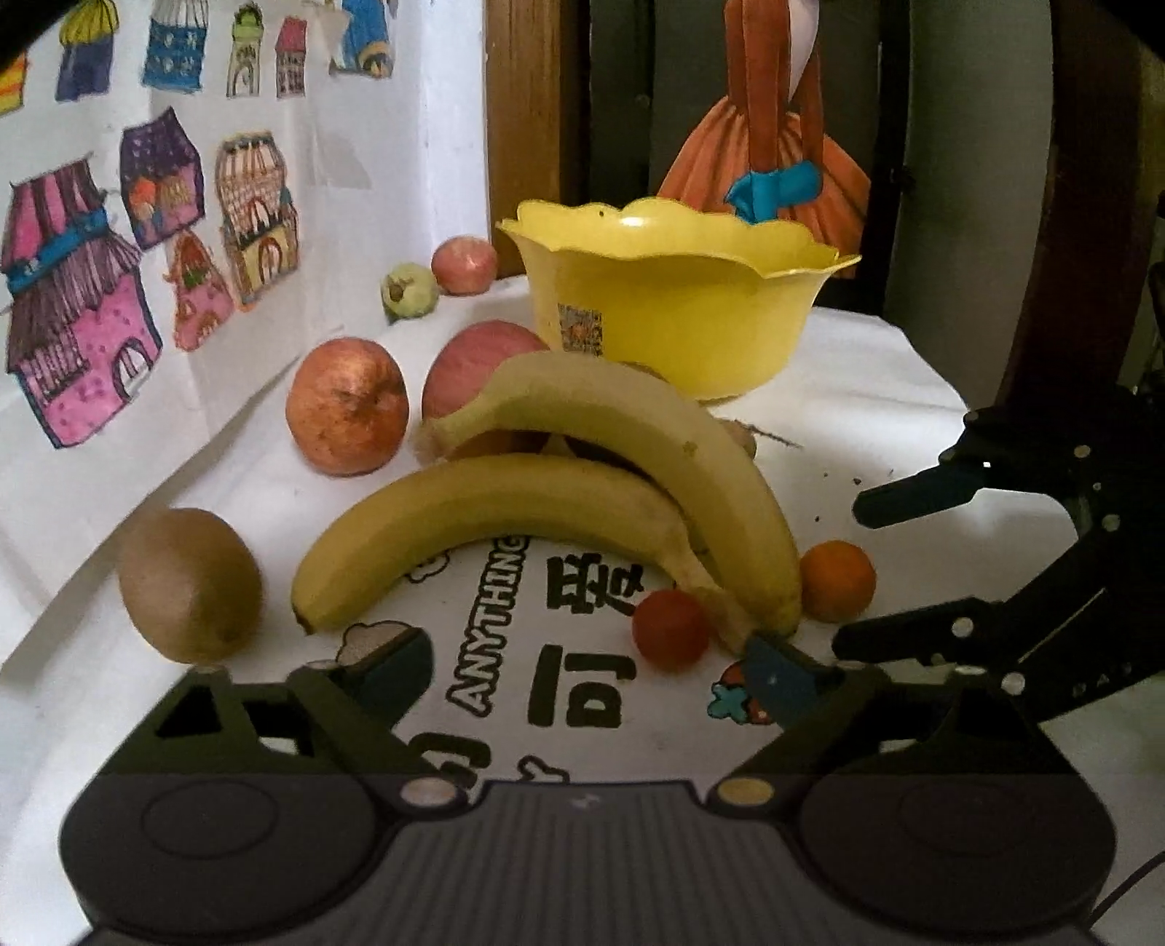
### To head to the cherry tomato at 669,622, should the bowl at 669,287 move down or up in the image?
down

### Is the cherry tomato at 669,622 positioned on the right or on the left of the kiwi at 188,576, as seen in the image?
right

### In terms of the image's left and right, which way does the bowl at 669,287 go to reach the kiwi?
left

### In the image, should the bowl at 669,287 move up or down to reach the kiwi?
down

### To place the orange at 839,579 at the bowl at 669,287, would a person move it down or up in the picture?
up

